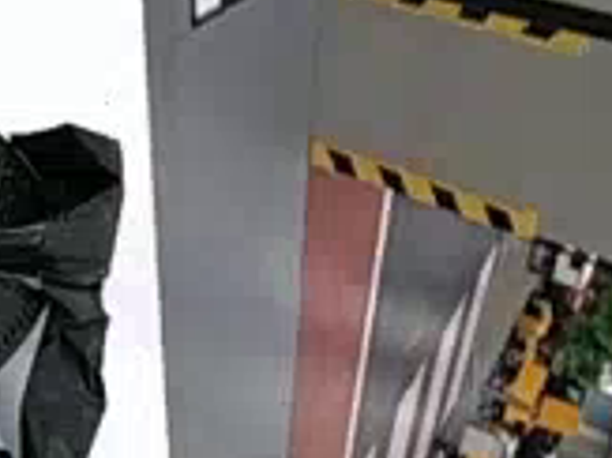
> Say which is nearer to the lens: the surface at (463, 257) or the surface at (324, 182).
The surface at (324, 182).
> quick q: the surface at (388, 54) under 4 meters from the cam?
Yes.
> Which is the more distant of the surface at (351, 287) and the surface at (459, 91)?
The surface at (351, 287).
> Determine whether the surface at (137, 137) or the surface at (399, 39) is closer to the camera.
The surface at (137, 137).
